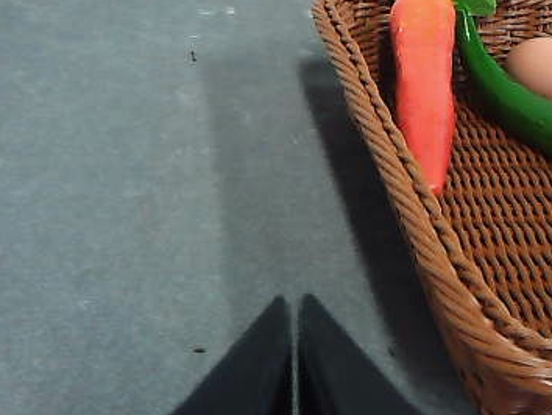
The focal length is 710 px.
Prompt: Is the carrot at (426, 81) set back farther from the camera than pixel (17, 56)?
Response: no

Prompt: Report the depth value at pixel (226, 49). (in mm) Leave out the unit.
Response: 491

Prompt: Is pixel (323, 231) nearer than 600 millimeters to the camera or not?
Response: yes

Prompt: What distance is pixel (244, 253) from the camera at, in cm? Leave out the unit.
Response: 32.3

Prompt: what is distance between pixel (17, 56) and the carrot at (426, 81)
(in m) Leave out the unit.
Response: 0.265

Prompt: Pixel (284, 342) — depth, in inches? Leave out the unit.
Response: 4.1

